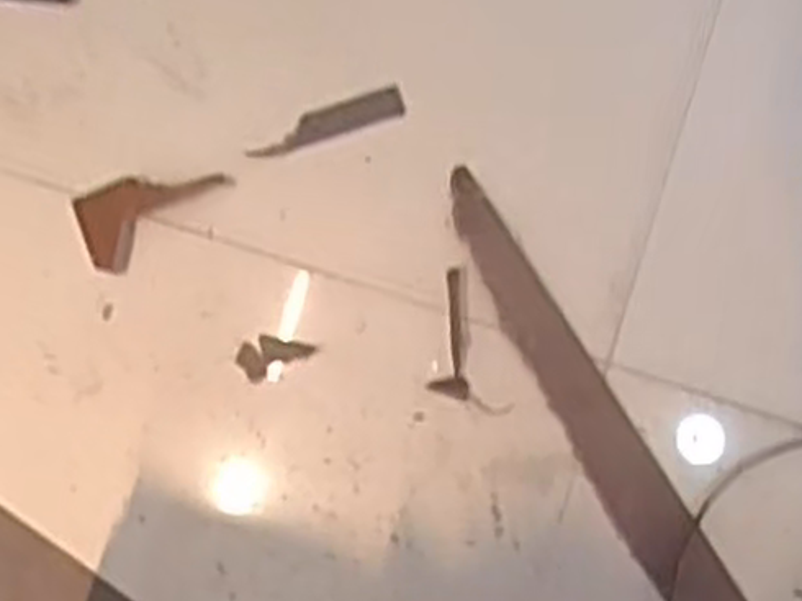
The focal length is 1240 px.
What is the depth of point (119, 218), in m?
0.698
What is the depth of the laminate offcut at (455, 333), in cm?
70.9
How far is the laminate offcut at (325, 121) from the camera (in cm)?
71.2
